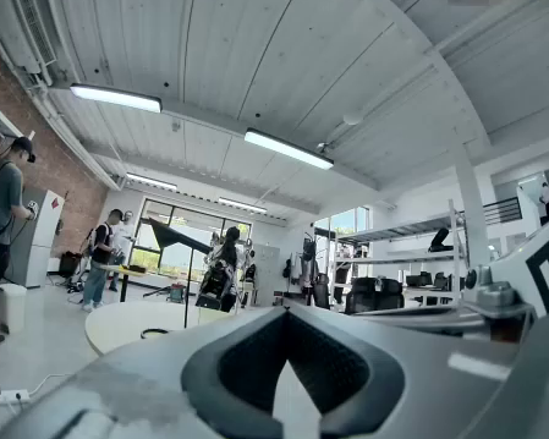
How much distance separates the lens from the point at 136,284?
13.249ft

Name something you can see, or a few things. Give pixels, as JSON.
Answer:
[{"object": "lamp", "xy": [186, 289]}]

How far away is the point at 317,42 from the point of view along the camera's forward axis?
105.7cm

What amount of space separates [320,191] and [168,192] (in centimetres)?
410.0

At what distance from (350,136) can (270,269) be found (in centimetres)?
403.6

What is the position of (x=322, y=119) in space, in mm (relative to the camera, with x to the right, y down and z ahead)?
(528, -1114, 1845)

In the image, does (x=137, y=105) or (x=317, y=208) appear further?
(x=317, y=208)

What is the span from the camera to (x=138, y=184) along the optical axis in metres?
4.394

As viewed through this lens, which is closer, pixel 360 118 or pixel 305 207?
pixel 360 118

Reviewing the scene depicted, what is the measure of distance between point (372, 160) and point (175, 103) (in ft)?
8.798

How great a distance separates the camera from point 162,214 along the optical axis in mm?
4656

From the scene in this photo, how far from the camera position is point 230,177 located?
3.591 meters

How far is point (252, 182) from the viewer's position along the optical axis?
144.74 inches

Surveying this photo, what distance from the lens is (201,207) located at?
199.70 inches

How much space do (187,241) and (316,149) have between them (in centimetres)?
214.6

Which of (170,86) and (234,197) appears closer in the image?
(170,86)

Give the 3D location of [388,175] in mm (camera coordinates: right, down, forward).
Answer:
(1845, -704, 2651)

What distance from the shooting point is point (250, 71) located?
1.399 metres
